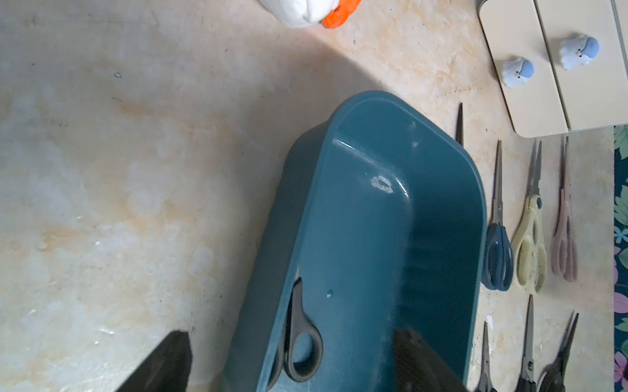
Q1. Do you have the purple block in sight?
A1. Nope

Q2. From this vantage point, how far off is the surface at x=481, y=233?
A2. 23.7 centimetres

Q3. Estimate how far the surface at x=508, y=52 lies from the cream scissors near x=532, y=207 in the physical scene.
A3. 19.2 centimetres

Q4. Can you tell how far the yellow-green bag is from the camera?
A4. No yellow-green bag in view

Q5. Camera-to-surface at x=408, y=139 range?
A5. 23.2 centimetres

